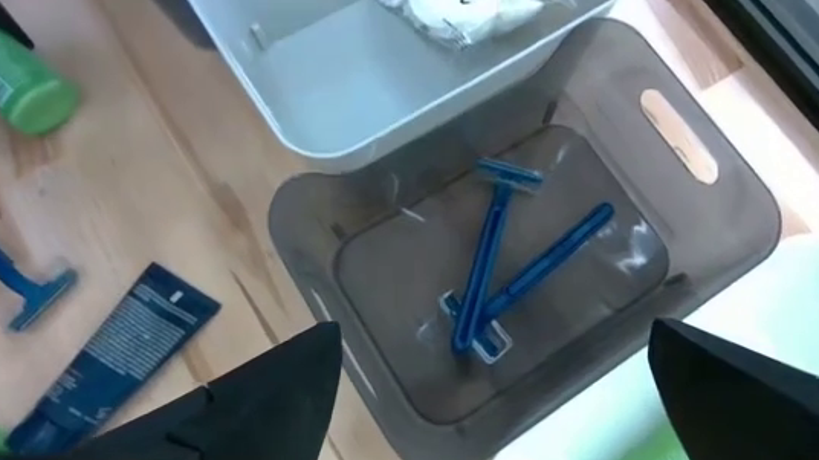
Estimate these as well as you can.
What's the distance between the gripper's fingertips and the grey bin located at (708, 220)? 194mm
